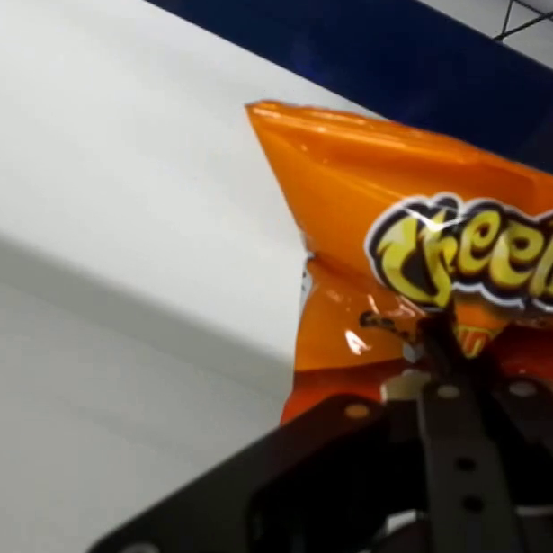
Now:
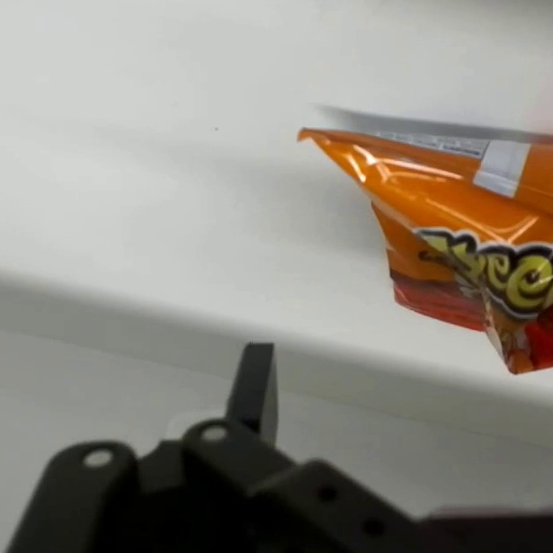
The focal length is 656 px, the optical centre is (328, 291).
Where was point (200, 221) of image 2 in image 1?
[168, 232]
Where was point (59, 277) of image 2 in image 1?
[44, 245]
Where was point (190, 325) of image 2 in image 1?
[140, 302]
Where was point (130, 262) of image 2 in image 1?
[106, 247]
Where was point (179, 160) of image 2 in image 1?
[163, 190]
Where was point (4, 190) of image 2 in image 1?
[24, 177]
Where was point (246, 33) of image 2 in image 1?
[228, 132]
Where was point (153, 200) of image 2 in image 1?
[137, 210]
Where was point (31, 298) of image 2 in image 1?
[15, 256]
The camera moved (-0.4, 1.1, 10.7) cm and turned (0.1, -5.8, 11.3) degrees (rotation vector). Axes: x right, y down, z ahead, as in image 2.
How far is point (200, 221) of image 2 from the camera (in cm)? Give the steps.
In image 1: (168, 232)
Lens distortion: small
With the camera's turn undone = (168, 232) rotated by (-0.1, 5.8, -11.3) degrees = (228, 260)
Parallax in y = 260 - 221 = 39 px
Pixels from centre = 260 - 291 = -31 px
Depth = (focal length × move down - pixels from centre × move ahead) / parallax = (656 × 1.1 - (-31) × 10.7) / 39 = (721.6 - (-331.7)) / 39 = 1053.3 / 39 = 27.0 cm
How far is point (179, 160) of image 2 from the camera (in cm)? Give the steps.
In image 1: (163, 190)
Lens distortion: small
With the camera's turn undone = (163, 190) rotated by (-0.1, 5.8, -11.3) degrees = (216, 220)
Parallax in y = 220 - 160 = 60 px
Pixels from centre = 220 - 291 = -71 px
Depth = (focal length × move down - pixels from centre × move ahead) / parallax = (656 × 1.1 - (-71) × 10.7) / 60 = (721.6 - (-759.7)) / 60 = 1481.3 / 60 = 24.7 cm
